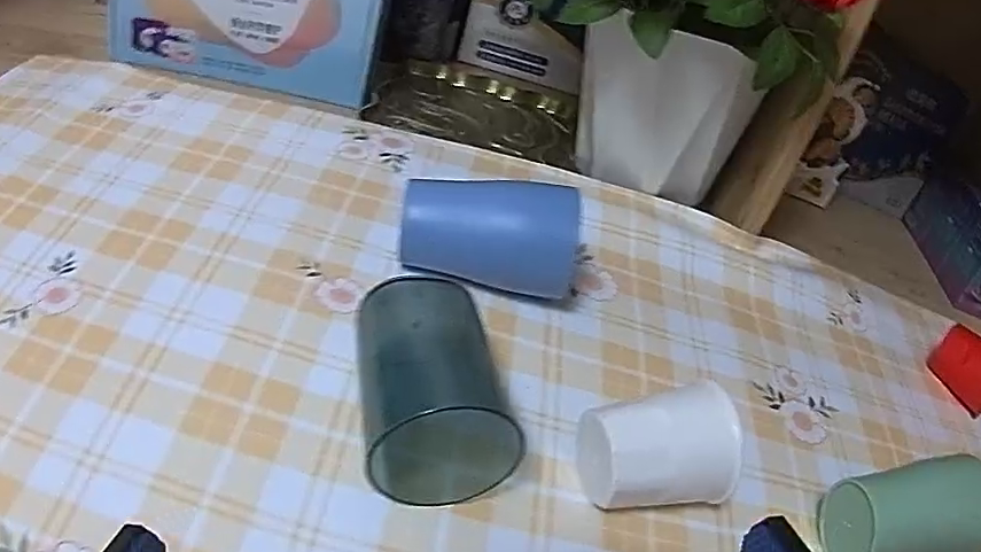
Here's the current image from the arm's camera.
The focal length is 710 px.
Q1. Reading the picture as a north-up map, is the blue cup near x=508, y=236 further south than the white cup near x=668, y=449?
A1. no

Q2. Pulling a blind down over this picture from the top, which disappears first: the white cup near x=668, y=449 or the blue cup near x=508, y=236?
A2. the blue cup

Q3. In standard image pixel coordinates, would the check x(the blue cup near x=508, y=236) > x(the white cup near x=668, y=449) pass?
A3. no

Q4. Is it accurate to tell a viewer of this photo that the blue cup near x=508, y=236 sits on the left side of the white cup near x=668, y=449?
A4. yes

